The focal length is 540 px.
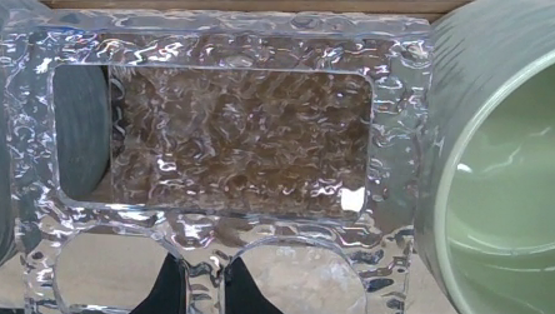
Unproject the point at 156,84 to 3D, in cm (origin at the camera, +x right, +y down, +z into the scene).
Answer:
(-3.0, -1.8, 13.0)

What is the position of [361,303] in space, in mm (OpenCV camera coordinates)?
(21, 37, 141)

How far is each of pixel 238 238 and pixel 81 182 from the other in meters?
0.043

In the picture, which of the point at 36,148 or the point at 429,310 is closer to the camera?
the point at 36,148

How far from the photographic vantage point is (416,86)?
0.122m

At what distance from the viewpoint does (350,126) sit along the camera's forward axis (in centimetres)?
12.8

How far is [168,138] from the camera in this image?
13.3cm

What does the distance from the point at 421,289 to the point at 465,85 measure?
0.499 ft

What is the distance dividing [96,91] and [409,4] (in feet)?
0.488

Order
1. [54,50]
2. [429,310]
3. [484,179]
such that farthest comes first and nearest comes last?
1. [429,310]
2. [484,179]
3. [54,50]

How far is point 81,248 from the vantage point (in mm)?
143

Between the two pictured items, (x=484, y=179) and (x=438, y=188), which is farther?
(x=484, y=179)

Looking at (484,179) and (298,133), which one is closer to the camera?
(298,133)

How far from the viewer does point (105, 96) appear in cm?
13.1

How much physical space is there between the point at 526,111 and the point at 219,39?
14.4cm

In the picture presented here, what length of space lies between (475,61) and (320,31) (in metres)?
0.045

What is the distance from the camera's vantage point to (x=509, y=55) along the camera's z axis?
0.132 m

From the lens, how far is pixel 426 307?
268mm

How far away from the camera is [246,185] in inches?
5.28

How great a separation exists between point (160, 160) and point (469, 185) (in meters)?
0.140

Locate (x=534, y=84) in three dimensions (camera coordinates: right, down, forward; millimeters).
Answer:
(96, -28, 214)

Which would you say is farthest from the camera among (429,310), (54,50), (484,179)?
(429,310)

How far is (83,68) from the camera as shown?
0.418ft
